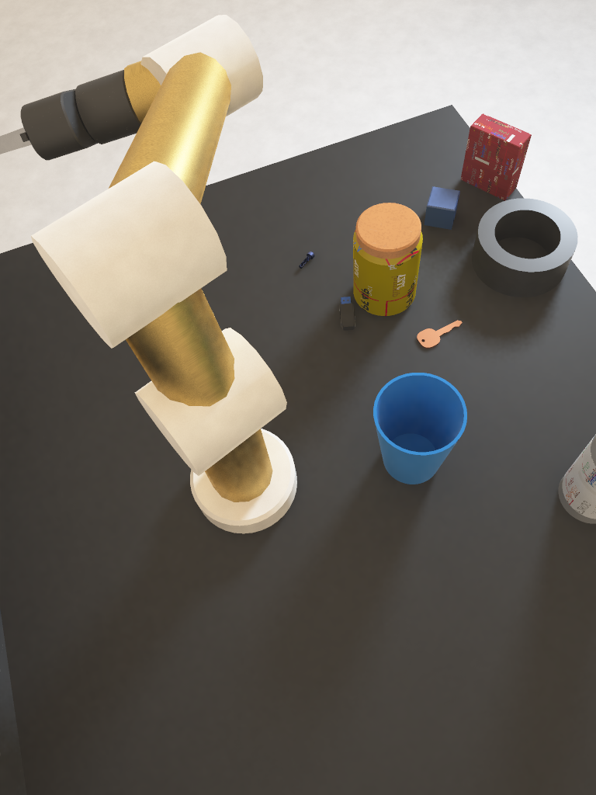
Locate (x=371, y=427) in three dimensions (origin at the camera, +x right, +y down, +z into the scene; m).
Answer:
(0.081, 0.033, 0.721)

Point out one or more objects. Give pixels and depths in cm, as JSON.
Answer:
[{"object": "jar", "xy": [386, 258], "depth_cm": 69.5}, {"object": "cup", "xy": [417, 425], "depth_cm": 69.3}]

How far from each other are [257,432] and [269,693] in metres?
0.24

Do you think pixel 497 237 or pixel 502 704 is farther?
pixel 497 237

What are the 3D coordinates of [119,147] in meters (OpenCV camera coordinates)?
(-0.581, -0.816, 2.120)

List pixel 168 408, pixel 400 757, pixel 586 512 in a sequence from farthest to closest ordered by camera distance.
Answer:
pixel 586 512
pixel 400 757
pixel 168 408

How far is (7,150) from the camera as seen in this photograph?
68.7cm

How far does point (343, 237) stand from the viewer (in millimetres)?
853

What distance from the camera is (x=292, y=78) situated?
2.21 metres

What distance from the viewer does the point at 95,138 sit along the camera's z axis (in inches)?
26.46

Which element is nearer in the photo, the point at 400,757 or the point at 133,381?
the point at 400,757

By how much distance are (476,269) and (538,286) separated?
7.8 cm

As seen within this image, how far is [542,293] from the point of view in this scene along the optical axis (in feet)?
2.58

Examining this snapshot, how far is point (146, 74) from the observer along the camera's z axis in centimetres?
63.4

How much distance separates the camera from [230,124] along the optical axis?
6.987 ft

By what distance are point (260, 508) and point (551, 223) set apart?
0.49 meters

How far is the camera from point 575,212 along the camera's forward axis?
184.2cm

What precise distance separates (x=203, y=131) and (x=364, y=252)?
0.24 metres
